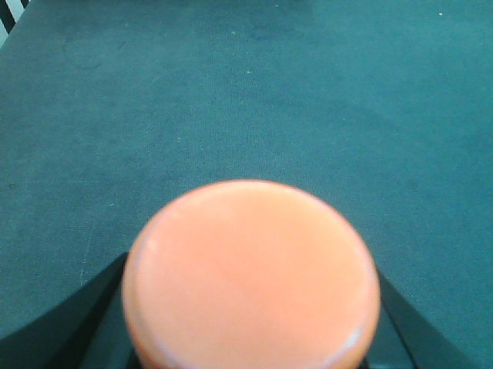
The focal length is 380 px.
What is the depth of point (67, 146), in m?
0.515
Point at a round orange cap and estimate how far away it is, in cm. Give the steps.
Location: (251, 270)
Opposite edges: (123, 274), (377, 274)
Apparent size = 377 - 123 = 254 px
Actual size: about 5.2 cm
Depth = focal length * actual size / apparent size = 380 * 5.2 / 254 = 7.8 cm
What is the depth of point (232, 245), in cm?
8.1
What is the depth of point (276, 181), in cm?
47.0
